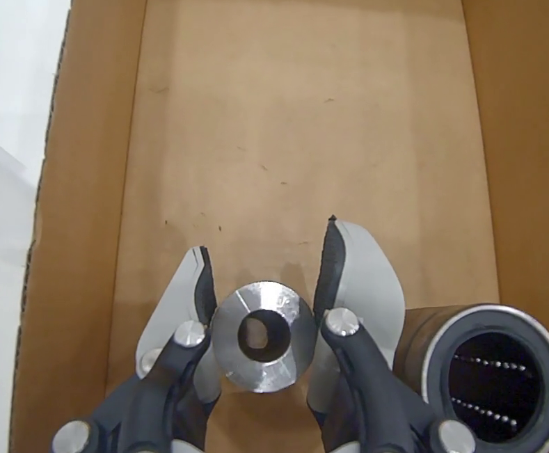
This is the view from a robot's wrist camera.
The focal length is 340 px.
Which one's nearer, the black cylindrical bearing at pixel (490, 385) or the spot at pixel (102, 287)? the black cylindrical bearing at pixel (490, 385)
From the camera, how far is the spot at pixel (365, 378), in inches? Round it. 3 inches
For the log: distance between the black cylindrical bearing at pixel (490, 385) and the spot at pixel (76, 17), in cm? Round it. 21 centimeters
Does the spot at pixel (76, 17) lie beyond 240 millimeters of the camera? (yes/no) no
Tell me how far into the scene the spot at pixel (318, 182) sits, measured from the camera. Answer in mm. 183 millimeters
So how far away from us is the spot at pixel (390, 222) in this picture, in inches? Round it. 7 inches
